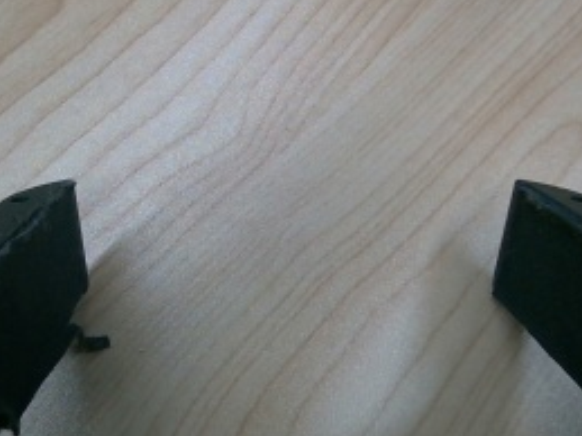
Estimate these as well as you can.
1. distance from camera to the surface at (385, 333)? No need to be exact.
10 centimeters
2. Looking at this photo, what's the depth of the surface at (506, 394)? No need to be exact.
9 centimeters
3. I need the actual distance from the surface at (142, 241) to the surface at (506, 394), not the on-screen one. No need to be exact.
8 centimeters
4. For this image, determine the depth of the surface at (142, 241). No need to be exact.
10 centimeters
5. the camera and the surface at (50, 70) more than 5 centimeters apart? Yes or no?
yes
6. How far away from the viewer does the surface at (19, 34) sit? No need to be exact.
12 centimeters
